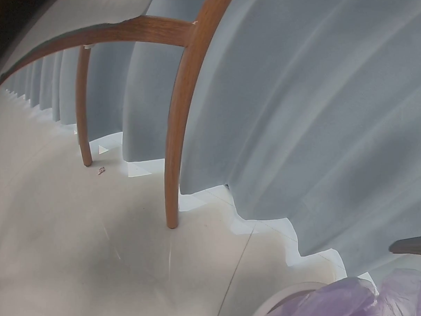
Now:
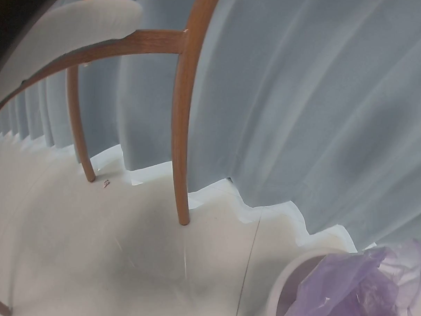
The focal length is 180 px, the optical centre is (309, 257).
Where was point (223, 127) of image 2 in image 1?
[226, 132]
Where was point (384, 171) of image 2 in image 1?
[386, 202]
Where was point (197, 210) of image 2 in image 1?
[188, 213]
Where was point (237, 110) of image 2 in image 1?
[244, 117]
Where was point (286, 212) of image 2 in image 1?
[280, 229]
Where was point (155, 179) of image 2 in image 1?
[150, 175]
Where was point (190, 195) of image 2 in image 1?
[183, 197]
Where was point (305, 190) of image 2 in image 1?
[303, 209]
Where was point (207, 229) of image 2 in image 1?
[196, 235]
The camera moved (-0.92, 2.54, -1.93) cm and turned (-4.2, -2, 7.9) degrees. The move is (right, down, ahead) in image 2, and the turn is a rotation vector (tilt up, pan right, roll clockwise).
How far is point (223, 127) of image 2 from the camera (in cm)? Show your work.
In image 1: (226, 132)
Lens distortion: too large to triangulate
Estimated depth ≈ 31.6 cm
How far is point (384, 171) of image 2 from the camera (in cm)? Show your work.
In image 1: (386, 202)
Lens distortion: too large to triangulate
Estimated depth ≈ 34.7 cm
